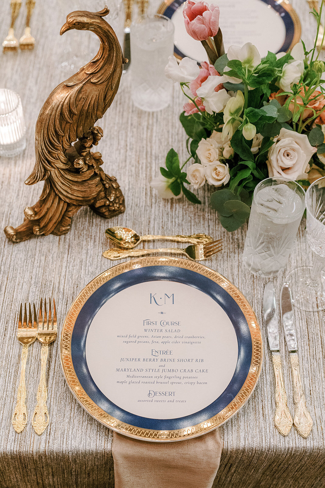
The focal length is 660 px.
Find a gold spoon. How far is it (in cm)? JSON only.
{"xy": [135, 239], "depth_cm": 106.1}
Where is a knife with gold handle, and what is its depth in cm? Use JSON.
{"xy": [292, 346], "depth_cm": 94.4}
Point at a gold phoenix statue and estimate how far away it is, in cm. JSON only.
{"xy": [78, 129], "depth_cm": 95.9}
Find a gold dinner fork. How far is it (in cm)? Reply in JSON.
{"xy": [45, 339], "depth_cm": 94.1}
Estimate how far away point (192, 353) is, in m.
0.929
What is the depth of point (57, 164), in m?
0.983
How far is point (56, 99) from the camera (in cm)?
92.7
